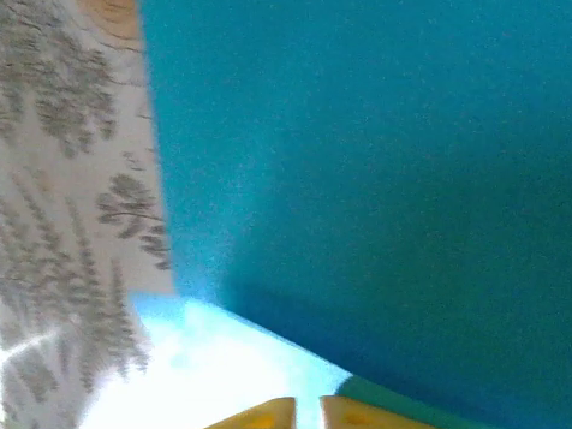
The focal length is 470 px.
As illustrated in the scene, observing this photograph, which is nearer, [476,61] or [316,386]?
[476,61]

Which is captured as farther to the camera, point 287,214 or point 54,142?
point 54,142

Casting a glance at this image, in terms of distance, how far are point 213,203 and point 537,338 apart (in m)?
0.07

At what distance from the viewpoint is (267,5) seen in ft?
0.27

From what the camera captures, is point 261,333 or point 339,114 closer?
point 339,114

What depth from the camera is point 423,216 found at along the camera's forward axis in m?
0.07

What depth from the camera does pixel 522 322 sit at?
69mm

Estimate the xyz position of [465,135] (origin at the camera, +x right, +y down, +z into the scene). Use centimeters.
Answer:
(2.6, -1.1, 6.7)

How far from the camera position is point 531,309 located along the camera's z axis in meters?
0.07

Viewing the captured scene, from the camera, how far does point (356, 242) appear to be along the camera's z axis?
8.5 cm

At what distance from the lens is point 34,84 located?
0.15m

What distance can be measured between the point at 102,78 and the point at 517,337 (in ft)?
0.37

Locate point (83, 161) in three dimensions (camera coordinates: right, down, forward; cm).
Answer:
(-6.1, -1.6, 14.4)

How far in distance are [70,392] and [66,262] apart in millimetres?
89

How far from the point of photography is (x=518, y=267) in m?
0.07

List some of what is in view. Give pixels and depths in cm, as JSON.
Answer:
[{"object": "paper", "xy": [421, 168], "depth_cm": 7.3}]

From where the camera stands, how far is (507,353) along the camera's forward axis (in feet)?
0.23

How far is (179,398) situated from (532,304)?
12.1 cm
